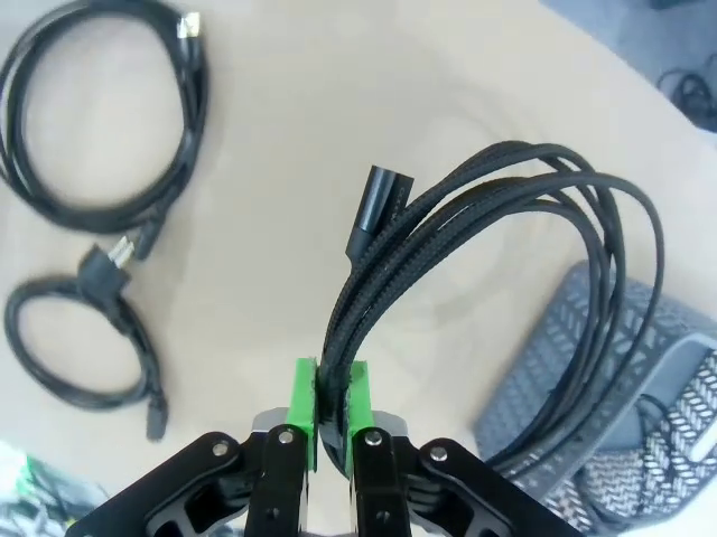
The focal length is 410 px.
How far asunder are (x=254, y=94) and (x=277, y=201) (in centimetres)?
7.0

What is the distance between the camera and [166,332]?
29.0cm

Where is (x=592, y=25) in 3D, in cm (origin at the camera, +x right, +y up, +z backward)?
(69.4, 75.2, -90.1)

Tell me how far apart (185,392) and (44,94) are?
10.36 inches

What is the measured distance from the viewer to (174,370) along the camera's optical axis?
30.7cm

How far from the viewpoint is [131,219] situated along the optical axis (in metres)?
0.239

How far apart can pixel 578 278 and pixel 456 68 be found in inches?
6.98

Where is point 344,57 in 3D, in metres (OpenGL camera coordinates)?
(-0.008, 0.130, -0.216)

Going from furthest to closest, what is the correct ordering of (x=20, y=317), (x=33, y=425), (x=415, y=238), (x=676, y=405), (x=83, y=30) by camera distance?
(x=676, y=405)
(x=33, y=425)
(x=20, y=317)
(x=83, y=30)
(x=415, y=238)

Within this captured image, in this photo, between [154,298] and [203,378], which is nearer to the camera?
[154,298]

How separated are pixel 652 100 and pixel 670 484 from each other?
1.431 ft

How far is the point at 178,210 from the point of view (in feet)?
0.819

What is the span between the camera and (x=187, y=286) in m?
0.275

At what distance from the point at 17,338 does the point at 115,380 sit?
107 millimetres

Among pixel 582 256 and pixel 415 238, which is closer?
pixel 415 238

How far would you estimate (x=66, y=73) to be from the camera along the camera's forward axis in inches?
7.73

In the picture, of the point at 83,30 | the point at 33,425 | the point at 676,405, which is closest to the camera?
the point at 83,30

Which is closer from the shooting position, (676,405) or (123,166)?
(123,166)

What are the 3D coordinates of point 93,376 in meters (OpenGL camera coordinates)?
(-0.239, -0.089, -0.306)

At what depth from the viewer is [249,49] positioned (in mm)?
209

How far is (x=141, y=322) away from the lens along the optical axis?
0.285 m

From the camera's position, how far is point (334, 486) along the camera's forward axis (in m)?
0.387

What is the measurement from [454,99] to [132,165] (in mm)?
211
